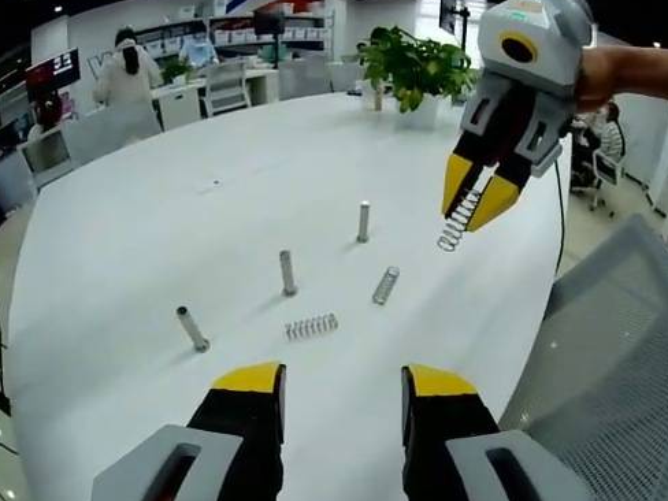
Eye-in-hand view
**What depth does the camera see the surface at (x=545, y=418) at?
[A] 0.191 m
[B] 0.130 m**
[A]

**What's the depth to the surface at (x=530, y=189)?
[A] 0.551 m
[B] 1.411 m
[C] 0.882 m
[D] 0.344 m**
[A]

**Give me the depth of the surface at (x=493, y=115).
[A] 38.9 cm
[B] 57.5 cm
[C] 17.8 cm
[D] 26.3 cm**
[C]

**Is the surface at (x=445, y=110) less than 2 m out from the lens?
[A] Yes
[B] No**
[A]

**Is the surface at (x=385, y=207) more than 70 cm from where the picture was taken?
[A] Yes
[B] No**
[B]

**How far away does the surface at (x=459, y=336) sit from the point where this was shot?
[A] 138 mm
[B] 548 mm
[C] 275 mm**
[C]

